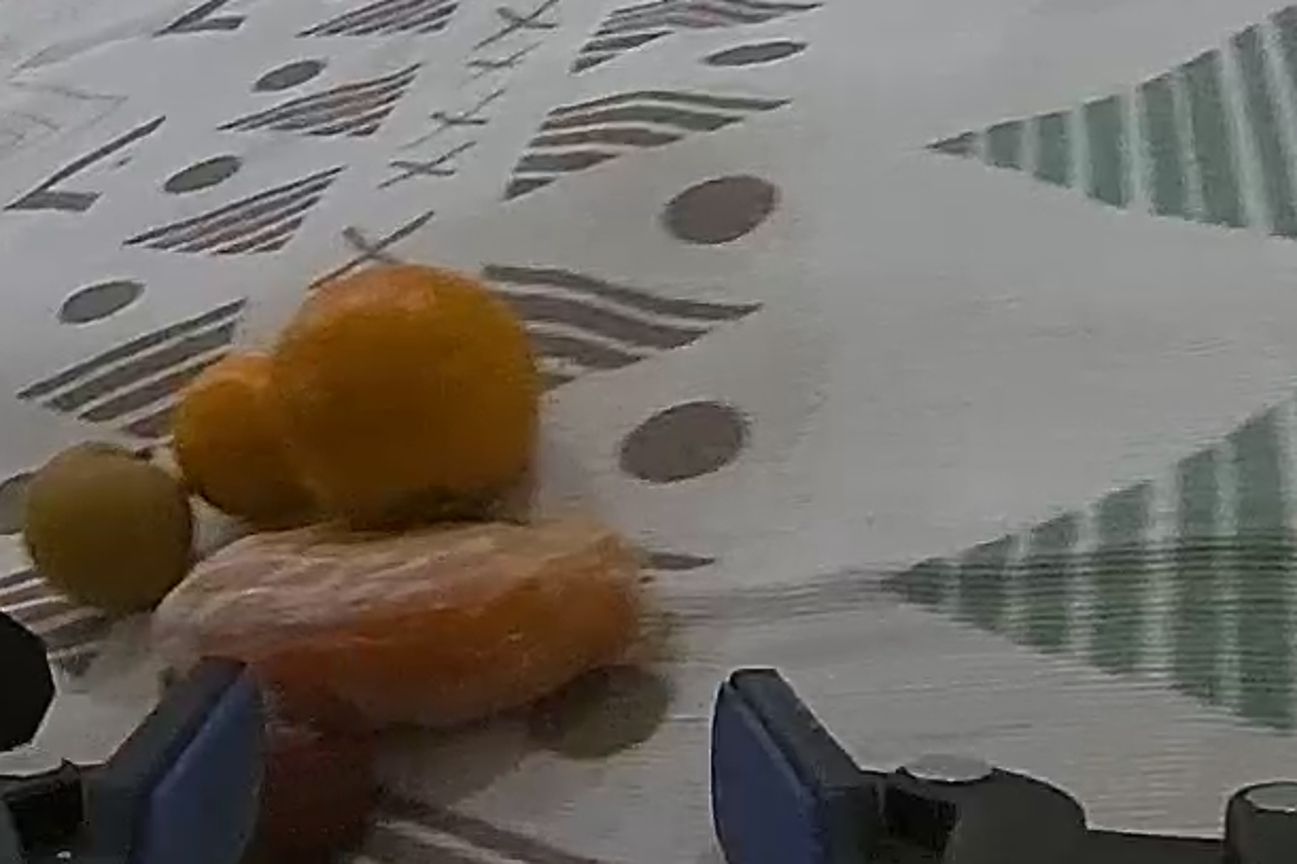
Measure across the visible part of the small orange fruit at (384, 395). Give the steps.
Physical span ≈ 3.6 cm
Edges: (281, 415), (538, 366)
Span in the image = √((538 - 281)² + (415 - 366)²) = 262 px
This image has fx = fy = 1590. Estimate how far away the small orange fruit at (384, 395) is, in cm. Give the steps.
Depth = focal length × physical span / span in the image = 1590 × 3.6 / 262 = 21.8 cm
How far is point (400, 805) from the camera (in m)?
0.19
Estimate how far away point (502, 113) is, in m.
0.30
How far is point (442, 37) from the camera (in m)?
0.36
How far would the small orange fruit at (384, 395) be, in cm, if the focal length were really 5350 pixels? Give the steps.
Depth = focal length × physical span / span in the image = 5350 × 3.6 / 262 = 73.5 cm
